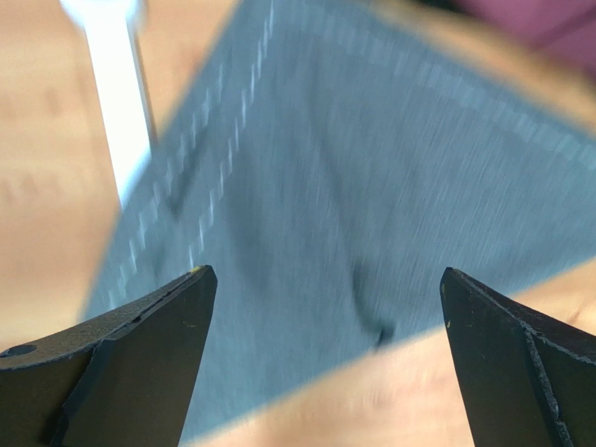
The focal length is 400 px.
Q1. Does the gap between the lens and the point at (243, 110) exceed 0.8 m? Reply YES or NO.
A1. NO

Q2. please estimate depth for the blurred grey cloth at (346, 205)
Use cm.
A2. 33 cm

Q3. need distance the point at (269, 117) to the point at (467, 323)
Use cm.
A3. 26 cm

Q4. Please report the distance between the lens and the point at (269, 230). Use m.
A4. 0.33 m

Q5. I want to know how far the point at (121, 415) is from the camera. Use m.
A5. 0.09 m

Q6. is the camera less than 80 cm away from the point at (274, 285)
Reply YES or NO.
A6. YES

